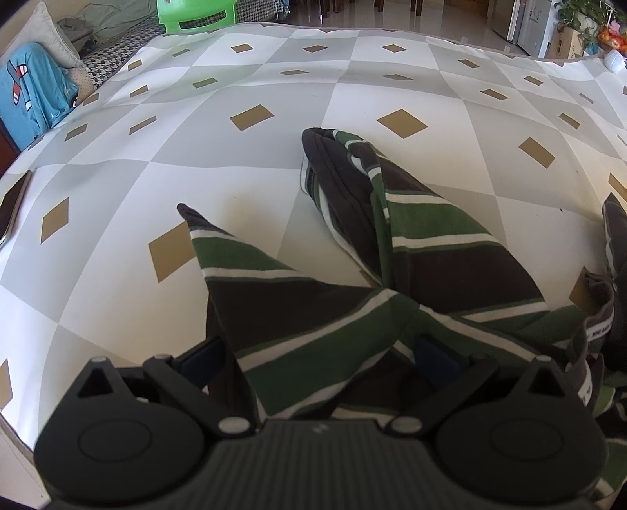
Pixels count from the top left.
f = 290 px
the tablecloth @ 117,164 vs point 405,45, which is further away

Point 405,45

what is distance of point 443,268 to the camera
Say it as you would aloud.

Fifteen centimetres

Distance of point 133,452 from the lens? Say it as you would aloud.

Four centimetres

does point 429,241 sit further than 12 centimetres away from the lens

Yes

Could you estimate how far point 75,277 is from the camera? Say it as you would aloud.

Nineteen centimetres

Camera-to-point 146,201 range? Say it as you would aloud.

Twenty-three centimetres

